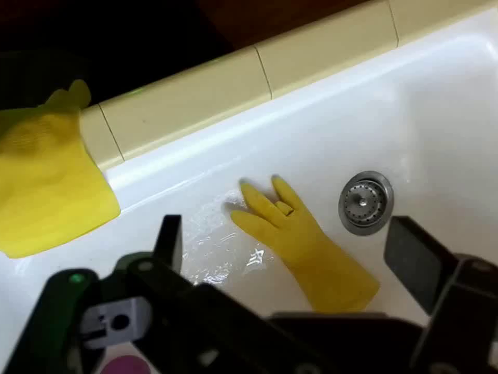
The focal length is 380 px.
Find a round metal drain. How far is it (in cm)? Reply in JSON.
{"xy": [365, 198], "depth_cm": 65.7}
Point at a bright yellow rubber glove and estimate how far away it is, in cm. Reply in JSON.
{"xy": [338, 284], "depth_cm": 63.1}
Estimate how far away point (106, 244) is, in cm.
52.6
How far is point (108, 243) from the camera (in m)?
0.527
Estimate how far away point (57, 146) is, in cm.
31.4
